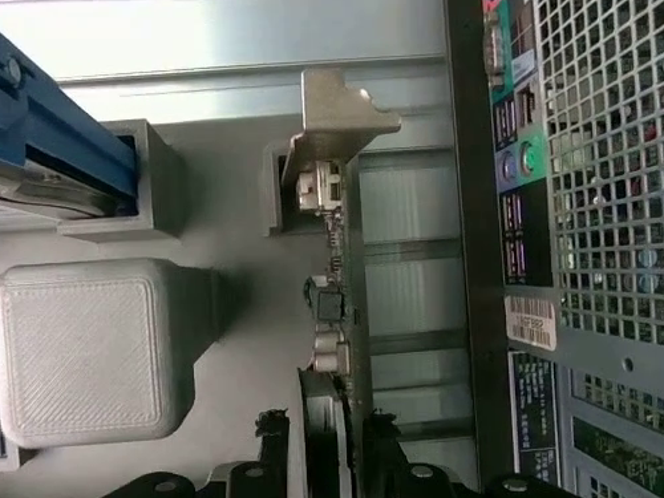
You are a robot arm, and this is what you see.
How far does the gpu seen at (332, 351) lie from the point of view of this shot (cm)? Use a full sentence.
Measured from the camera, the gpu seen at (332, 351) is 14.9 cm away.
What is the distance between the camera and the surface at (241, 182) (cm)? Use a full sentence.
Judging by eye, the surface at (241, 182) is 22.1 cm from the camera.
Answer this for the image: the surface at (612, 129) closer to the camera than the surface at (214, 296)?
Yes.
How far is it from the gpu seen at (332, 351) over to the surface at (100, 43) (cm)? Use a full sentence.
From the gpu seen at (332, 351) to the surface at (100, 43) it is 17.0 cm.
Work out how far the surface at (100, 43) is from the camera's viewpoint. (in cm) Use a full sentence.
The estimated depth of the surface at (100, 43) from the camera is 22.2 cm.
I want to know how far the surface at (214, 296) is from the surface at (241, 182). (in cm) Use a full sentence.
distance from the surface at (214, 296) to the surface at (241, 182) is roughly 4.9 cm
